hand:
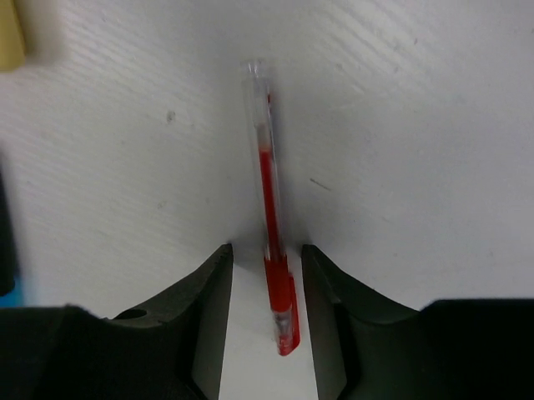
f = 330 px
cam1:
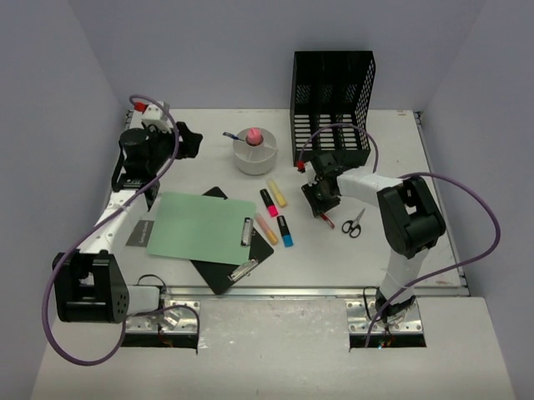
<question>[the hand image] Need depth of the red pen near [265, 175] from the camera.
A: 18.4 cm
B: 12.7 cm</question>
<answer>B</answer>
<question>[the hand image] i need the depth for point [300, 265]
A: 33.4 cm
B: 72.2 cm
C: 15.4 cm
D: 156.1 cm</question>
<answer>C</answer>
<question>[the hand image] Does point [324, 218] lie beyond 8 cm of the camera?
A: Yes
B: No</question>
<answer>A</answer>
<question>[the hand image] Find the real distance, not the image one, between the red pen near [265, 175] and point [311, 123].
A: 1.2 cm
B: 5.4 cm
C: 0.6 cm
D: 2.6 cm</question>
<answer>D</answer>
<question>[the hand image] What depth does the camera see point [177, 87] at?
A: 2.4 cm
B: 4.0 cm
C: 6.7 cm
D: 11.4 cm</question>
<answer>D</answer>
